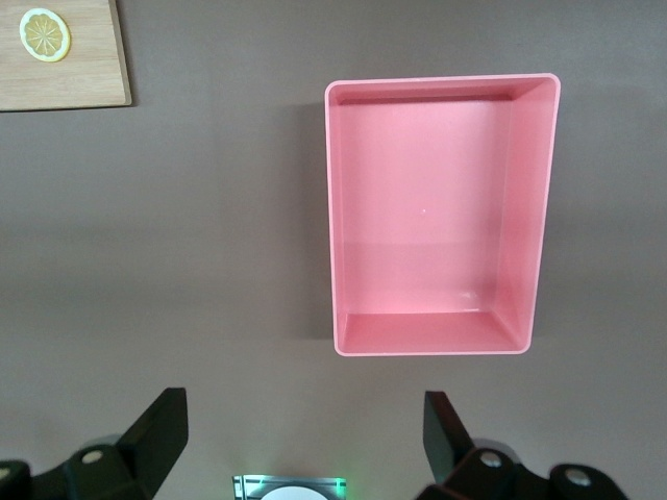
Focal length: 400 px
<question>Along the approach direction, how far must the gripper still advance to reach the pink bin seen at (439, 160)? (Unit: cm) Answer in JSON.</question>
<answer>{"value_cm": 38.0}</answer>
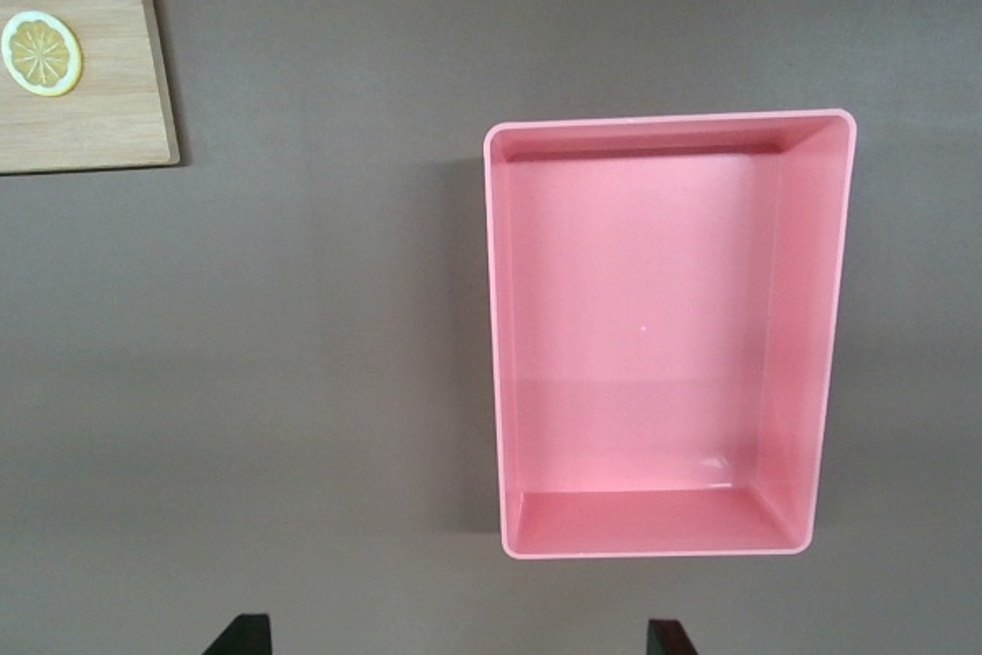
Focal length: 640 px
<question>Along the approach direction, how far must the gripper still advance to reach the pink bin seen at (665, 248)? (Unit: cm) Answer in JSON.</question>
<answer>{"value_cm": 38.1}</answer>
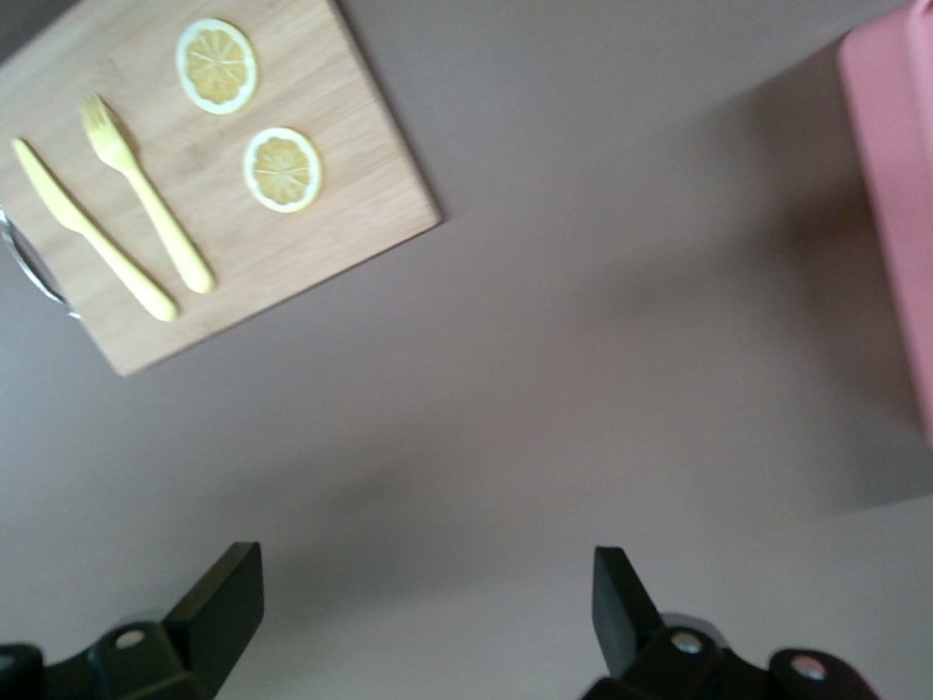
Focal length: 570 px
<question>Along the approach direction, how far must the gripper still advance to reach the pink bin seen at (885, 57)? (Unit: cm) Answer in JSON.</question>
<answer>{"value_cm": 13.8}</answer>
